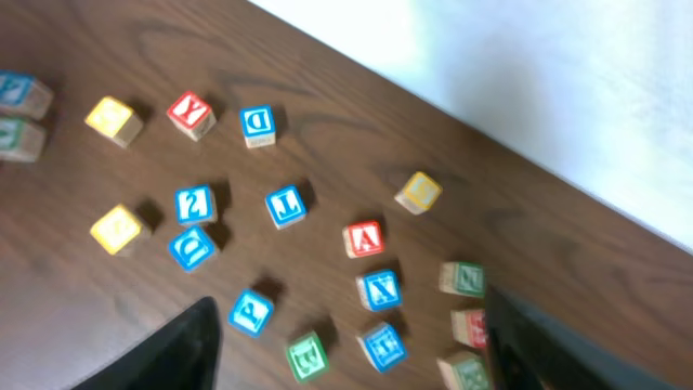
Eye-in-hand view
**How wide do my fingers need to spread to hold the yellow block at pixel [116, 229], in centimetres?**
3.5 cm

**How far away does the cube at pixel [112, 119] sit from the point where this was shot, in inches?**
12.7 in

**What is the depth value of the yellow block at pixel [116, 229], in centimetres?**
30.3 cm

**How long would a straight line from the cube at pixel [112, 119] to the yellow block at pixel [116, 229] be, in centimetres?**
10.3 cm

